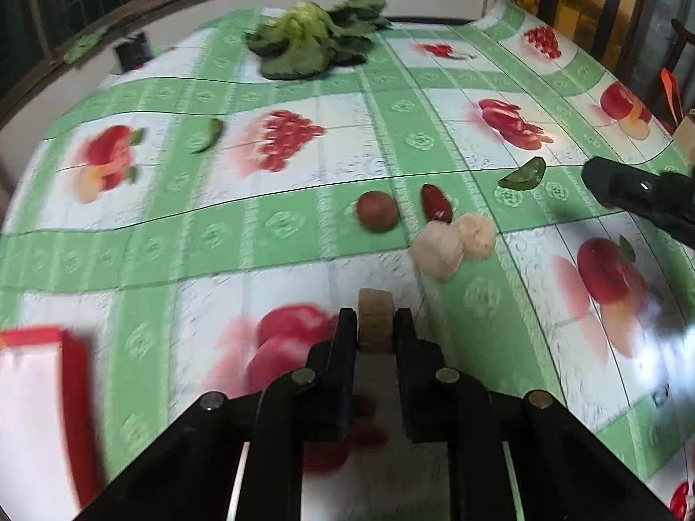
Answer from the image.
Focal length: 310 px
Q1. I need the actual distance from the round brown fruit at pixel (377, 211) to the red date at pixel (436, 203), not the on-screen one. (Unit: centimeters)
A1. about 3.8 cm

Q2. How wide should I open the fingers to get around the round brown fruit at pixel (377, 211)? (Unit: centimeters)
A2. about 2.4 cm

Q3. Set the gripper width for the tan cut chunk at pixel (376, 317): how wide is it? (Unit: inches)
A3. about 0.5 in

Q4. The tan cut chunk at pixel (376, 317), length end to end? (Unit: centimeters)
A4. about 2.7 cm

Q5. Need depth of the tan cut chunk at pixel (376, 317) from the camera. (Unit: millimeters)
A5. about 114 mm

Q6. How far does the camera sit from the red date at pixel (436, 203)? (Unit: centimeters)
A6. about 17.9 cm

